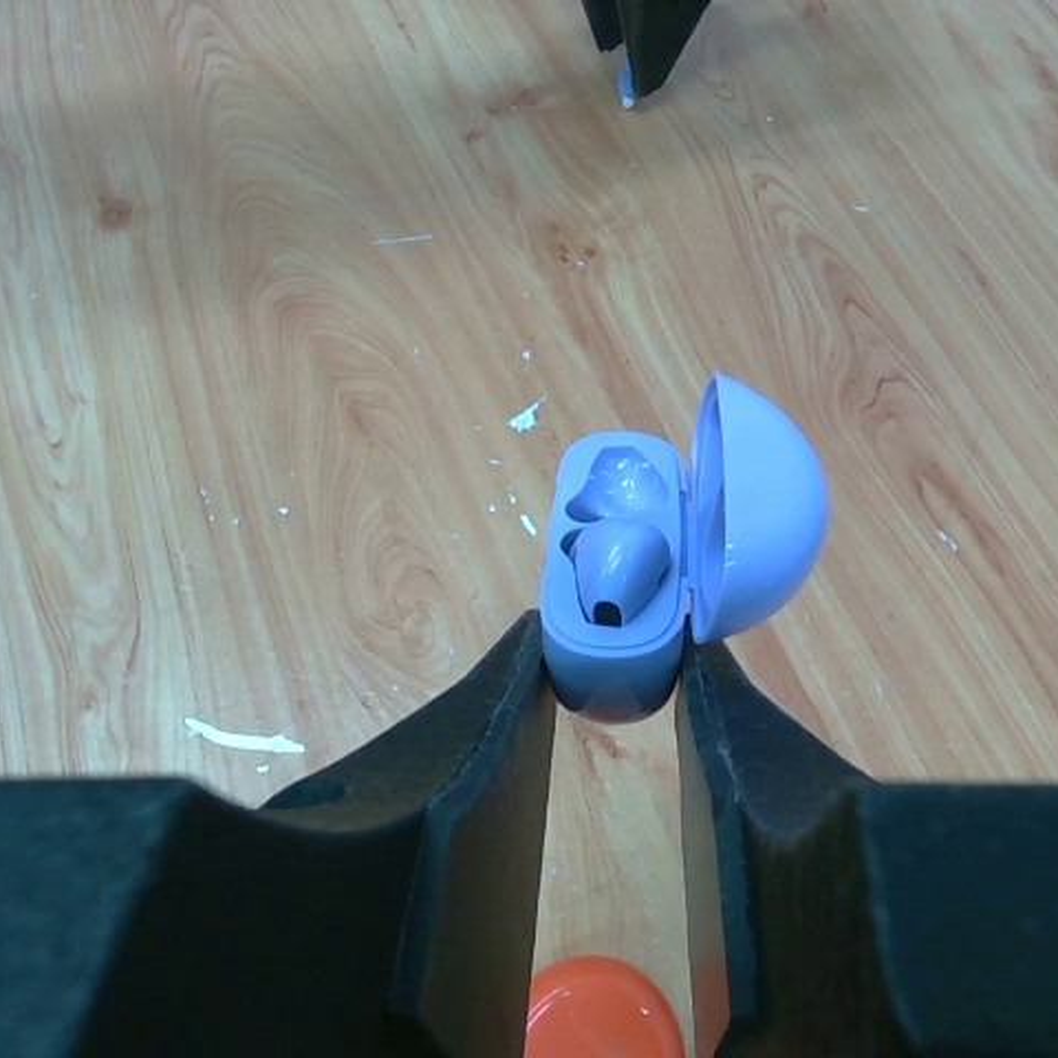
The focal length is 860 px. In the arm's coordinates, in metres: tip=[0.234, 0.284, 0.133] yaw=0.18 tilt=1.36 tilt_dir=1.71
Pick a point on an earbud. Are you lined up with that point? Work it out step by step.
Earbud: at (620, 556)
Spot straight below the gripper: (617, 635)
Gap right in the picture ≈ -0.004 m
Gap up in the picture ≈ 0.000 m
Picture right, in the arm's axes = (cos(yaw), sin(yaw)) = (cos(0.18), sin(0.18)) = (0.984, 0.179)
Picture up, in the arm's axes = (-sin(yaw), cos(yaw)) = (-0.179, 0.984)
Move = gap right × picture right + gap up × picture up = -0.004 × (0.984, 0.179) + 0.000 × (-0.179, 0.984) = (-0.004, -0.001) m
Target = tip + move = (0.234, 0.284) + (-0.004, -0.001) = (0.230, 0.283) m
Distance to move = √((-0.004)² + (-0.001)²) = 0.004 m
Lined up (within 0.02 m)? 0.004 < 0.02, so yes
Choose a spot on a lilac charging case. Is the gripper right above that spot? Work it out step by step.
Lilac charging case: at (741, 519)
Spot straight below the gripper: (617, 635)
Gap right in the picture ≈ 0.009 m
Gap up in the picture ≈ 0.000 m
Picture right, in the arm's axes = (cos(yaw), sin(yaw)) = (cos(0.18), sin(0.18)) = (0.984, 0.179)
Picture up, in the arm's axes = (-sin(yaw), cos(yaw)) = (-0.179, 0.984)
Move = gap right × picture right + gap up × picture up = 0.009 × (0.984, 0.179) + 0.000 × (-0.179, 0.984) = (0.009, 0.002) m
Target = tip + move = (0.234, 0.284) + (0.009, 0.002) = (0.243, 0.286) m
Distance to move = √(0.009² + 0.002²) = 0.009 m
Lined up (within 0.02 m)? 0.009 < 0.02, so yes
